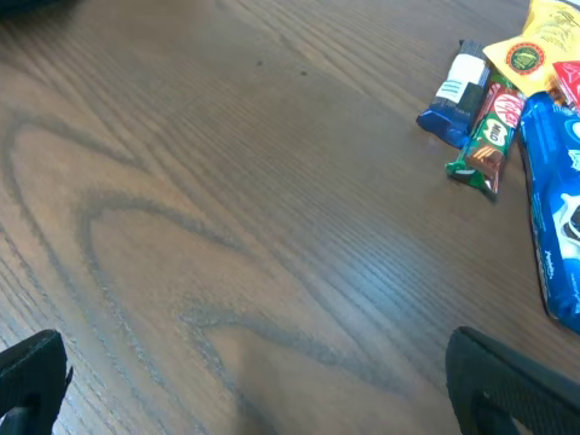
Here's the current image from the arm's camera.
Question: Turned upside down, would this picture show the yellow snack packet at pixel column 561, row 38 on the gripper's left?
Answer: yes

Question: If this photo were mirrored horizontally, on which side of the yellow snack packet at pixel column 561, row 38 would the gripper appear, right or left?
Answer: right

